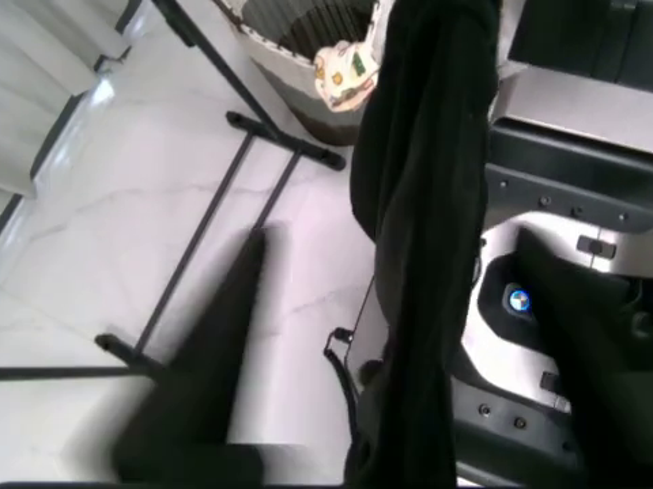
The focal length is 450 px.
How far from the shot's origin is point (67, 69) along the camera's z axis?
143.7cm

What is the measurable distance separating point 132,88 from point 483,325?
1522 millimetres

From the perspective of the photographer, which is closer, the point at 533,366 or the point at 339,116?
the point at 533,366

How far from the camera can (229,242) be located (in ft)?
4.05

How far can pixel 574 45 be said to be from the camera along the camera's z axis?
1.156 ft

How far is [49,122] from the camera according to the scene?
4.881 ft

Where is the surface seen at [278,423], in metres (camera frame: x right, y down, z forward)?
(-0.112, 0.426, 1.059)

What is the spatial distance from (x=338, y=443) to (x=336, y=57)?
2.677ft

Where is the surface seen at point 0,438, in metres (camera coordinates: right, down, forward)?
(-0.883, 0.528, 1.255)

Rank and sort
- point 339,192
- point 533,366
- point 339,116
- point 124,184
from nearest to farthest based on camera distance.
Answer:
point 533,366 → point 339,116 → point 339,192 → point 124,184

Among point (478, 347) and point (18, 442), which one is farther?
point (18, 442)

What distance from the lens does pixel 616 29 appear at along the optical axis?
350 millimetres

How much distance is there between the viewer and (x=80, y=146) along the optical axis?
1485mm

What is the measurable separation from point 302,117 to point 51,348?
37.95 inches

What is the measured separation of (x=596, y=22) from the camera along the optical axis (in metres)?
0.36

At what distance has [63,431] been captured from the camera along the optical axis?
1.21 m

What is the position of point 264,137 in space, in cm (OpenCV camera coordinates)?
(-17.6, -31.0, 130.2)

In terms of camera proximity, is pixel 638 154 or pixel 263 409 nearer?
pixel 638 154

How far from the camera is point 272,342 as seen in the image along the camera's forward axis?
112.1cm

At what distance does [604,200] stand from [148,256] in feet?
3.96

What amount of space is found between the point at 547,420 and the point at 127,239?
1.28 meters

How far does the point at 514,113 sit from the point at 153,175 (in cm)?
123.8

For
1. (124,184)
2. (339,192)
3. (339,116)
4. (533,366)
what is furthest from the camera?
(124,184)
